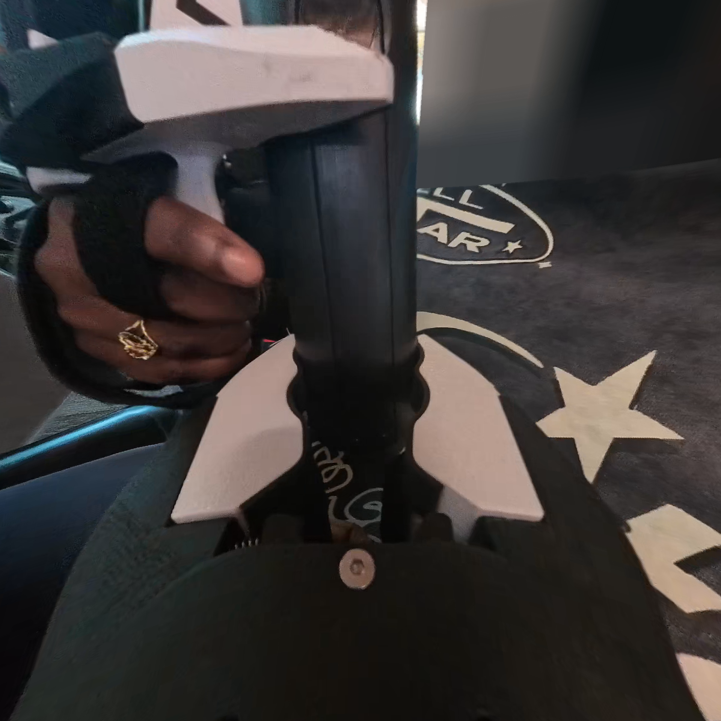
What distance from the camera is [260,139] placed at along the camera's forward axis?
0.247ft

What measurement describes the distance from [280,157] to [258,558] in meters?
0.090

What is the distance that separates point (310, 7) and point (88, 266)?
91 millimetres

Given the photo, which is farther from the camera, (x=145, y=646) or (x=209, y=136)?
(x=209, y=136)

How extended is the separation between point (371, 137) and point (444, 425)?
0.244 ft

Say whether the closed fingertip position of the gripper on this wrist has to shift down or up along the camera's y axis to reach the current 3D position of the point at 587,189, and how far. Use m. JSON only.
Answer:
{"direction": "up", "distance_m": 0.084}

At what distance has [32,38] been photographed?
0.351 ft

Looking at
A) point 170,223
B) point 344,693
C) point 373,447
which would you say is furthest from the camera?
point 373,447

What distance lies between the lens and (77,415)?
23.56 inches

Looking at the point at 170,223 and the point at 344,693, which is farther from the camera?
the point at 170,223

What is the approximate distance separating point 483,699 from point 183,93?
11.2 centimetres

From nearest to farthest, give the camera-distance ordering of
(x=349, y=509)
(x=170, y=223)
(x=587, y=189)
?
(x=170, y=223) < (x=349, y=509) < (x=587, y=189)

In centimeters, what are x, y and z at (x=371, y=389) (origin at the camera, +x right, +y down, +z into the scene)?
(0.4, 1.0, 10.1)

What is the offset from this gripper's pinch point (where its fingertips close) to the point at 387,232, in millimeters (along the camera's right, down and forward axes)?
(8, -26, -60)

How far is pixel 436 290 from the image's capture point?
0.188 meters

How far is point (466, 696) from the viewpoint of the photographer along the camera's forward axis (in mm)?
38

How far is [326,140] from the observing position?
0.073 metres

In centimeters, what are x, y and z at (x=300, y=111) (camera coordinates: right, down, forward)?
(-1.2, -5.1, 6.2)

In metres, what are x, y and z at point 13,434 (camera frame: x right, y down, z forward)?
(-0.661, 0.141, 0.576)

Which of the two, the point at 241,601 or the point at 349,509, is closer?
the point at 241,601

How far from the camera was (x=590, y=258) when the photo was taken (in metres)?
0.148

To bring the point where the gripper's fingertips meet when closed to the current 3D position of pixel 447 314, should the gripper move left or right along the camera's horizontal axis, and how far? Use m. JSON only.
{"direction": "right", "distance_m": 0.051}

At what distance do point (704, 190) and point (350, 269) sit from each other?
17.5cm

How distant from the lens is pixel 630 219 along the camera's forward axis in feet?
0.485

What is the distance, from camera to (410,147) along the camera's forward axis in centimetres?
7.9

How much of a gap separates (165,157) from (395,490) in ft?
0.426

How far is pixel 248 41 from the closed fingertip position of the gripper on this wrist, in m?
0.102
